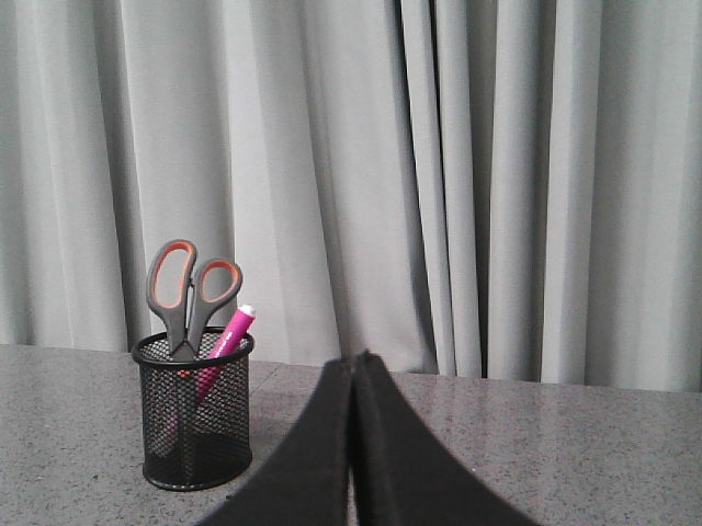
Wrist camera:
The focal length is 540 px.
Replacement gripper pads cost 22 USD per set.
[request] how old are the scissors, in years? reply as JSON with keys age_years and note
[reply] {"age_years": null, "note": "can't tell age from a photo"}
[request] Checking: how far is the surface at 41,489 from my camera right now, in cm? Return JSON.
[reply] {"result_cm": 39.3}
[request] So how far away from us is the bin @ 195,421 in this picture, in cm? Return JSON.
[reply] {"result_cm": 39.5}
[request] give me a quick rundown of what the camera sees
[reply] A black mesh cup stands on the left, holding scissors with grey and orange handles and a pink pen-like item. Grey curtains hang behind it. A dark, blurry gripper pokes in from the bottom of the frame.
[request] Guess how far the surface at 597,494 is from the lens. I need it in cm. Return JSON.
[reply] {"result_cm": 38.8}
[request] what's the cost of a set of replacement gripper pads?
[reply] A set of replacement gripper pads costs 22 USD.
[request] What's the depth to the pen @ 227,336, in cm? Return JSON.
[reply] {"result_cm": 43.0}
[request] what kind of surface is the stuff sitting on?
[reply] Speckled grey flat surface
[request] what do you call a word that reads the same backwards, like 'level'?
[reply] It's called a palindrome.
